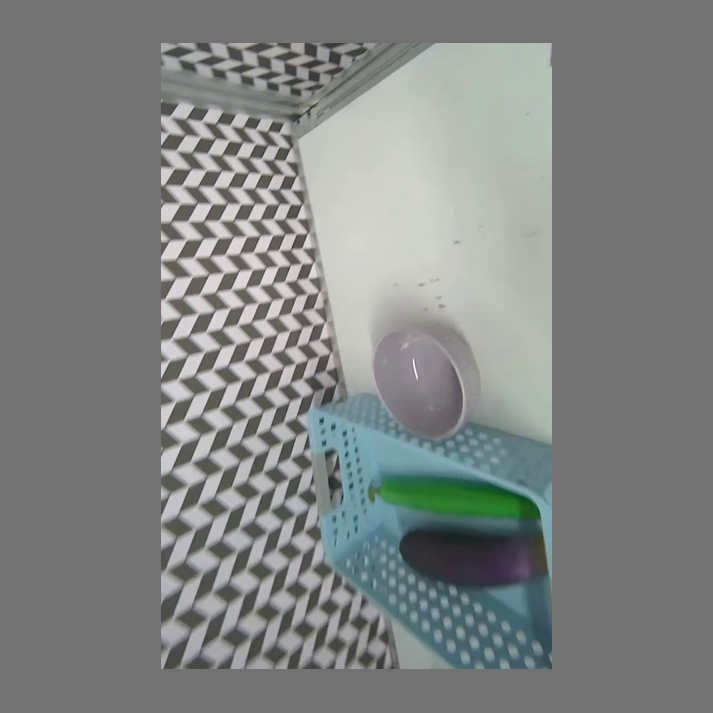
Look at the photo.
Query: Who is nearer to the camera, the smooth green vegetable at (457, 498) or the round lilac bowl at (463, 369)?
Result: The round lilac bowl
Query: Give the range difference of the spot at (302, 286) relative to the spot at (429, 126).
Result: Around 20.7 cm
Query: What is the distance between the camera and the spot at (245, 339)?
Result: Around 51.4 cm
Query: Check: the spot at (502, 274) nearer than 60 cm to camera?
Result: Yes
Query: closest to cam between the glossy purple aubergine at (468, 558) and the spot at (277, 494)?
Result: The glossy purple aubergine at (468, 558)
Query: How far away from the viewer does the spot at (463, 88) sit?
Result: Around 31.7 cm
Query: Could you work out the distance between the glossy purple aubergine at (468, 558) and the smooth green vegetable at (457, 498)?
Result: Around 5.4 cm
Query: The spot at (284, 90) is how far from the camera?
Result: Around 47.6 cm
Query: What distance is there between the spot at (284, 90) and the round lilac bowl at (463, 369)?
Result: Around 47.0 cm
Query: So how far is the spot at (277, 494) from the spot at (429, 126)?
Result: Around 50.4 cm
